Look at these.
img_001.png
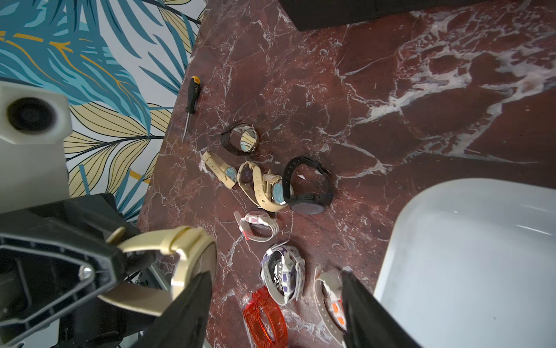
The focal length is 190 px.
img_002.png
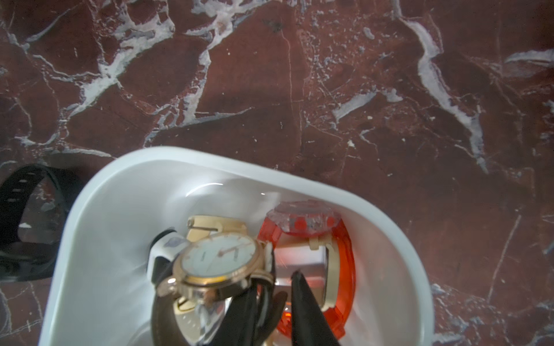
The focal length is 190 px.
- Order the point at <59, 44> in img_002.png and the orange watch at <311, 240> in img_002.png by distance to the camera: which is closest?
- The orange watch at <311, 240> in img_002.png, I think.
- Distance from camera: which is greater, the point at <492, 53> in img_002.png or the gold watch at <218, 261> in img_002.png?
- The point at <492, 53> in img_002.png.
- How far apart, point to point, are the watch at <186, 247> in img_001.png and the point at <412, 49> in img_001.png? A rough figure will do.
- They're about 298mm apart.
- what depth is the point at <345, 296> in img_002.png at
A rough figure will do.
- The depth is 116mm.
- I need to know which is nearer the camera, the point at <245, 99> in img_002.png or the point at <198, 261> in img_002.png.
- The point at <198, 261> in img_002.png is closest.
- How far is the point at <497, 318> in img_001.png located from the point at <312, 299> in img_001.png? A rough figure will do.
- Around 161mm, point to point.
